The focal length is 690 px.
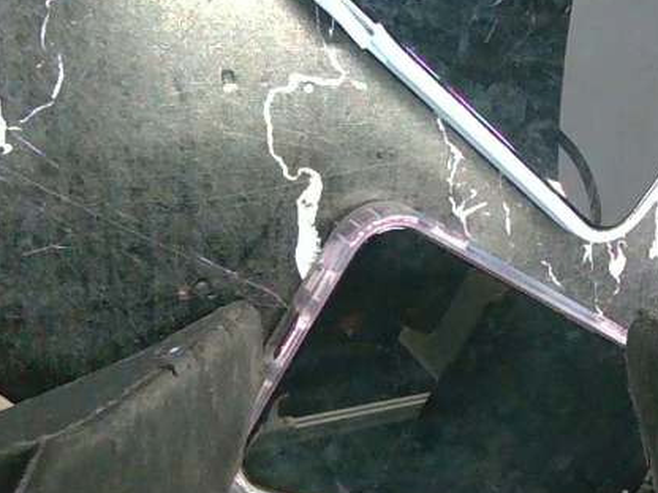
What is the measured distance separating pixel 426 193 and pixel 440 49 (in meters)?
0.035

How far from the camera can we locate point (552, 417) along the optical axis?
18.7 cm

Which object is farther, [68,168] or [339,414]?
[339,414]

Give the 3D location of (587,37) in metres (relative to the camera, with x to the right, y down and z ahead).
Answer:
(0.059, -0.049, 0.150)

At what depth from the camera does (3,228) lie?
0.444 feet

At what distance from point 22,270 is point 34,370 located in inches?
0.82

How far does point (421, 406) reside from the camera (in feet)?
0.556

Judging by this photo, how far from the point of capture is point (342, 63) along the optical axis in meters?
0.145

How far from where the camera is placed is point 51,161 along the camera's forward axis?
0.134m

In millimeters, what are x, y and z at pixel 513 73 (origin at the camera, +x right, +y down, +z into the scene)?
(41, -39, 147)

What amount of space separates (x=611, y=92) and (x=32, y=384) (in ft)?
0.465

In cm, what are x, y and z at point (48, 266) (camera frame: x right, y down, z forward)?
(-5.2, 0.4, 14.0)

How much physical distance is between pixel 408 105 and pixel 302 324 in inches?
2.12

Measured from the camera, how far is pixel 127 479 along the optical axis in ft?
0.313

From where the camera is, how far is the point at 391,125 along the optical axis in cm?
15.3

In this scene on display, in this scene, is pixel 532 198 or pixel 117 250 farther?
pixel 532 198

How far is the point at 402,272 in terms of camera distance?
0.509 feet

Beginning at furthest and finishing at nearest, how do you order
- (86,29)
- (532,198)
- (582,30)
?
1. (532,198)
2. (582,30)
3. (86,29)

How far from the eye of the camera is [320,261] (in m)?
0.151

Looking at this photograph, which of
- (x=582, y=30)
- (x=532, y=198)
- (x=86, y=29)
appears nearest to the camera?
(x=86, y=29)

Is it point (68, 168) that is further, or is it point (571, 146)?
point (571, 146)

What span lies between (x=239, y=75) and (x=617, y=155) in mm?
96

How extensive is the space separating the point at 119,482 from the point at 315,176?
7.7cm
